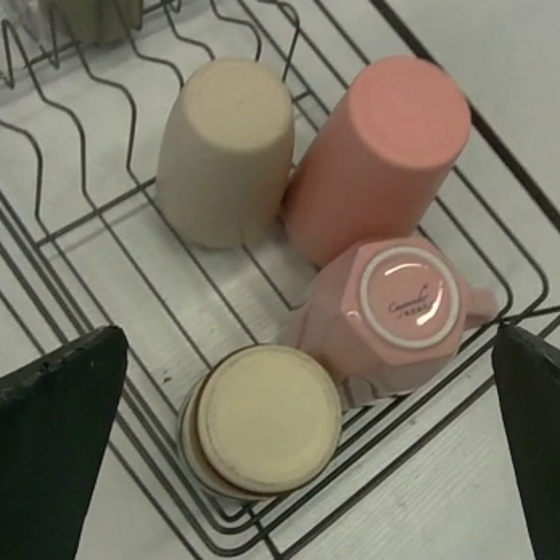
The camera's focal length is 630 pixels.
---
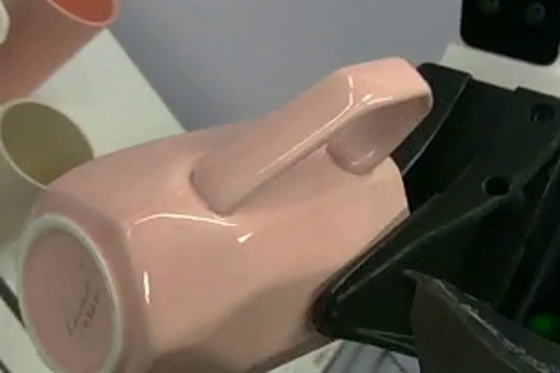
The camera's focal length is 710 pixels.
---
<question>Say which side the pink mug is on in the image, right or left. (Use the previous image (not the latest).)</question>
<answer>right</answer>
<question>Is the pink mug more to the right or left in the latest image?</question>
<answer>left</answer>
